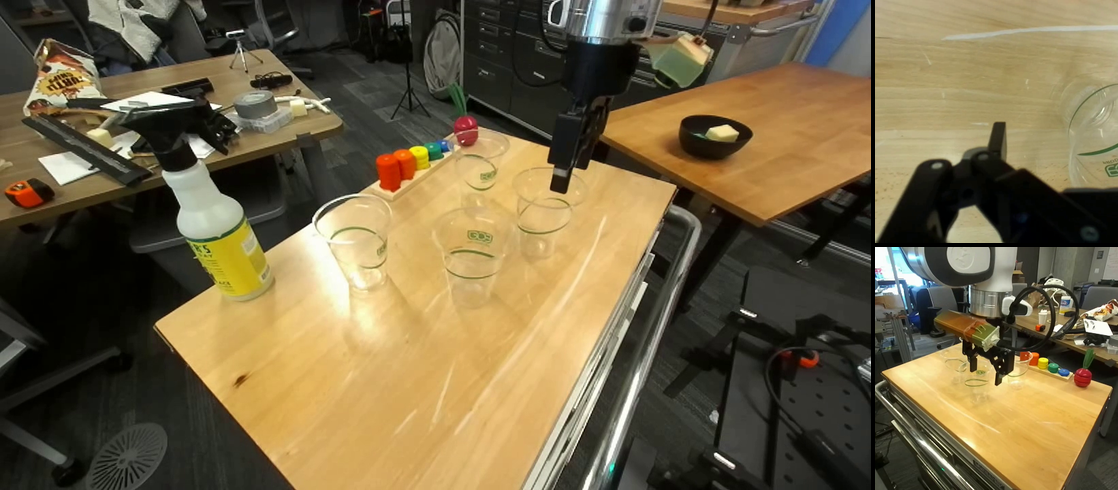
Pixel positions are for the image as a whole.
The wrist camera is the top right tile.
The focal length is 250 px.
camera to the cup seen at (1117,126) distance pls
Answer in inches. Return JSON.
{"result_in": 10.0}
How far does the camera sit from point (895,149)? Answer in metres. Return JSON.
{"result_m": 0.261}
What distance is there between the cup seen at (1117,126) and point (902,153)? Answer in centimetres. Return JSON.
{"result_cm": 22.5}
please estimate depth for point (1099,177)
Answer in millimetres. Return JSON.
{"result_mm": 279}
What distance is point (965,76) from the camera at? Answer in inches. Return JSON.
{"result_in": 9.2}
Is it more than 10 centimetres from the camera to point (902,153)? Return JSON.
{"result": true}
